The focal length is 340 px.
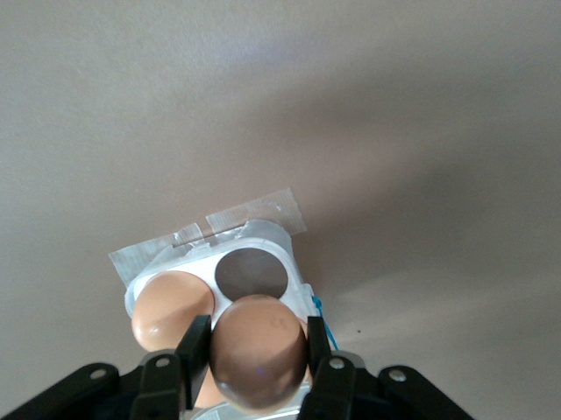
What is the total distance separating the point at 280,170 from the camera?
20.0 centimetres

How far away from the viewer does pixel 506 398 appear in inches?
10.05

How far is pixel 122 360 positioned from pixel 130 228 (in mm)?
112

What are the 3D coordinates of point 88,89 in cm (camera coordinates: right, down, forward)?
(-10.9, -6.8, 18.8)

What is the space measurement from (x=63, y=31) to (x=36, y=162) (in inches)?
3.07

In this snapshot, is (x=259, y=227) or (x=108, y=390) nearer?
(x=108, y=390)

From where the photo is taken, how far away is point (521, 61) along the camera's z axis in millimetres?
175

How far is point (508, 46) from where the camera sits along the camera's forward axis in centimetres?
17.3

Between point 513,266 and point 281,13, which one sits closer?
point 281,13

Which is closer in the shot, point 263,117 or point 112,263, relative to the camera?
point 263,117

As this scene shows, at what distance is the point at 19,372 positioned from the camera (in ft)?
0.865

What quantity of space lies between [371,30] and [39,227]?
0.234 m

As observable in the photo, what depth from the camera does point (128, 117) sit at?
192 mm

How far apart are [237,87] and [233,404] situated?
6.10 inches

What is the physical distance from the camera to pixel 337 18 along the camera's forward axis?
171 mm

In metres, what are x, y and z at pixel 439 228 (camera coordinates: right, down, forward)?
(0.097, 0.011, 0.209)

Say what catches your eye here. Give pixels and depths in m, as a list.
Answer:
- brown egg (259, 350): 0.140 m

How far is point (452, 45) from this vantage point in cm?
17.3
